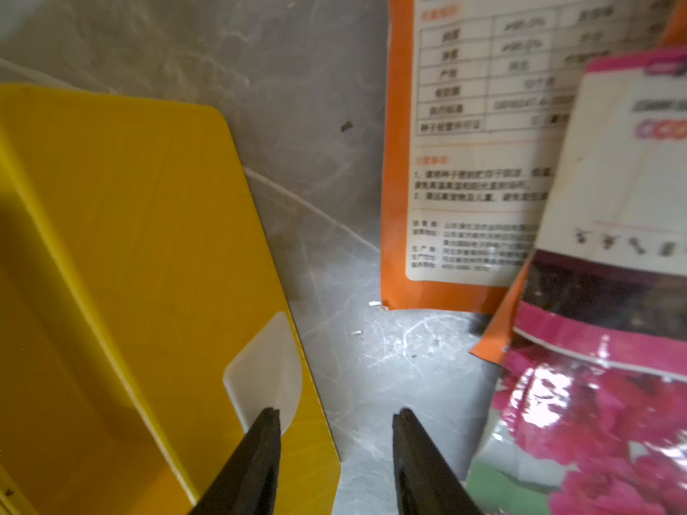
Check: point (276, 35) nearer than 200 mm to camera? Yes or no?
Yes.
Check: the pink-flower bag at (624, 356) nearer than 46 mm to camera? Yes or no?
No.
Check: point (422, 165) nearer than 200 mm to camera? Yes or no?
Yes.
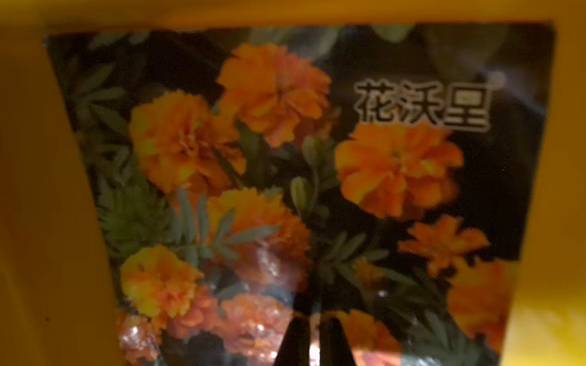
Check: the seed bag at (286, 168) nearer than 40 mm to camera? Yes or no?
No.
Check: point (255, 14) nearer than 100 mm to camera? Yes or no?
Yes.
Check: point (529, 264) nearer than 200 mm to camera? Yes or no?
Yes.
